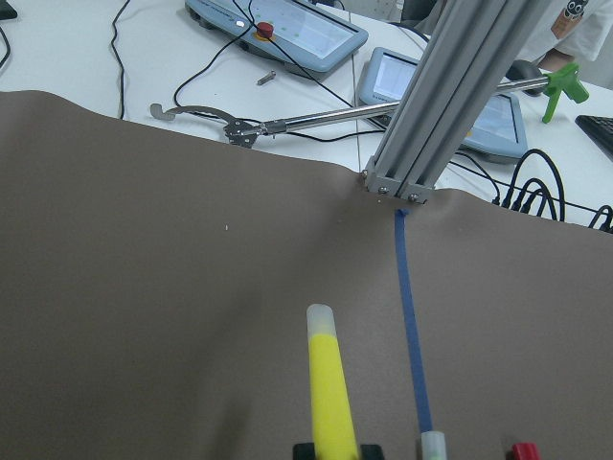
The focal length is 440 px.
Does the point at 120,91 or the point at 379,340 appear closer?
the point at 379,340

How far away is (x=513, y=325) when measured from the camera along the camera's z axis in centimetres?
39.3

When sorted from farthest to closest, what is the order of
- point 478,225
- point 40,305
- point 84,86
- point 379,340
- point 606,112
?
point 606,112
point 84,86
point 478,225
point 379,340
point 40,305

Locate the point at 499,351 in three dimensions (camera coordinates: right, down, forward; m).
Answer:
(0.161, 0.100, 0.371)

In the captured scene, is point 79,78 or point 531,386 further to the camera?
point 79,78

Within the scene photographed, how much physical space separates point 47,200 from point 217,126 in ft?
1.03

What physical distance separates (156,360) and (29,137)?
23.8 centimetres

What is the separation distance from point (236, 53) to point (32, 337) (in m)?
0.62

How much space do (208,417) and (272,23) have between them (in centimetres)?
73.2

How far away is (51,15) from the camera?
0.71 metres

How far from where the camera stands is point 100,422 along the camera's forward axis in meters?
0.26

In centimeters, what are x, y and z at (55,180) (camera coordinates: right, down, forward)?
(-20.7, -4.2, 36.5)

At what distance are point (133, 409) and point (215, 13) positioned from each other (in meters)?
0.71

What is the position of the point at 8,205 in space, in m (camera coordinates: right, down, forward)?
(-0.228, -0.020, 0.339)

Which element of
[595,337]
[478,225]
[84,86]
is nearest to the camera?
[595,337]

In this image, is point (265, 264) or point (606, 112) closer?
point (265, 264)

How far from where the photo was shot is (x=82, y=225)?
34.5 cm

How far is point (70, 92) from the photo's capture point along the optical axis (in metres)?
0.60

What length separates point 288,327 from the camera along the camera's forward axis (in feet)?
1.10

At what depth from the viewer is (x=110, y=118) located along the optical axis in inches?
16.93

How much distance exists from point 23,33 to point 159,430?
2.177ft

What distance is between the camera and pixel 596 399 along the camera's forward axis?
1.194 feet

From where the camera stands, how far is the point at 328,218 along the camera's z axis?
1.374ft
